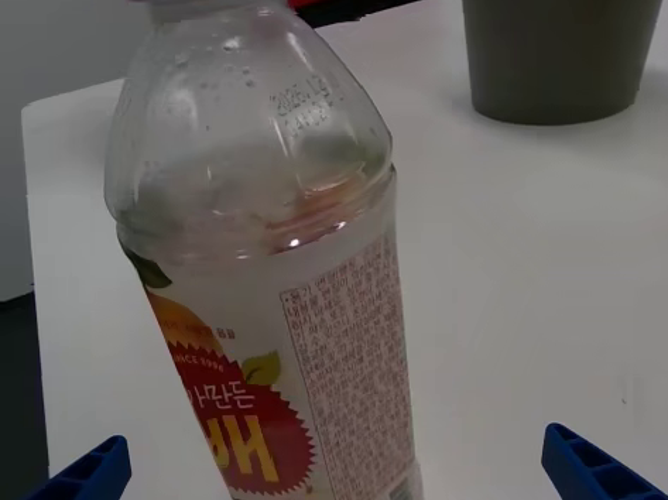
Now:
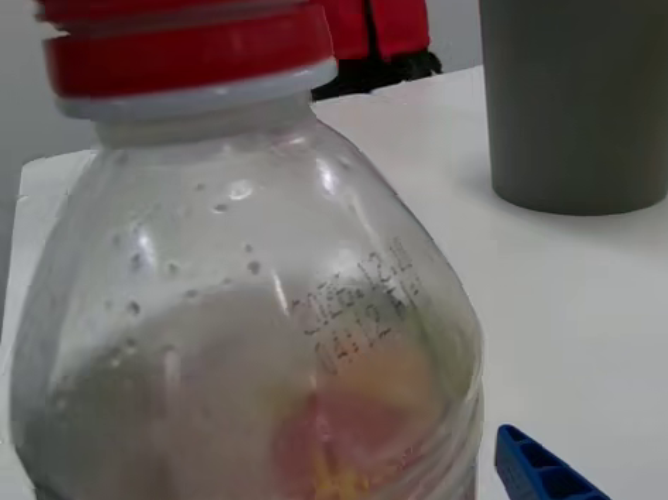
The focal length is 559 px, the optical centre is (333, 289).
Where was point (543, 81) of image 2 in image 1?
out of view
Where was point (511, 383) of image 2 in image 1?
[475, 263]
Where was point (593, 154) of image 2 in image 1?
[560, 65]
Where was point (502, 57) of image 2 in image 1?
out of view
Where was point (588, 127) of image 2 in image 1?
[554, 39]
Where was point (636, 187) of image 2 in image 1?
[600, 95]
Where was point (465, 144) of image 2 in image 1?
[448, 65]
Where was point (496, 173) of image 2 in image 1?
[473, 89]
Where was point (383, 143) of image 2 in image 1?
[369, 67]
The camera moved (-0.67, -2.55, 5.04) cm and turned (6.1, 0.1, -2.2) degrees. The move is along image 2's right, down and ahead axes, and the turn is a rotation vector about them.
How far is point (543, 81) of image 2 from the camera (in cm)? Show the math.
In image 1: out of view, so can't triangulate
Estimated depth ~ 41.9 cm
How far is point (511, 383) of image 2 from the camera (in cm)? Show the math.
In image 1: (475, 263)
Lens distortion: small
With the camera's turn undone = (475, 263) rotated by (-6.1, -0.1, 2.2) degrees = (474, 328)
Disparity in y = 328 - 383 = -55 px
Pixels from centre = 328 - 289 = 39 px
Depth = (focal length * move down - pixels from centre * move ahead) / disparity = (559 * (-2.55) - 39 * 5.04) / (-55) = (-1425.45 - 196.56) / (-55) = -1622.01 / (-55) = 29.5 cm
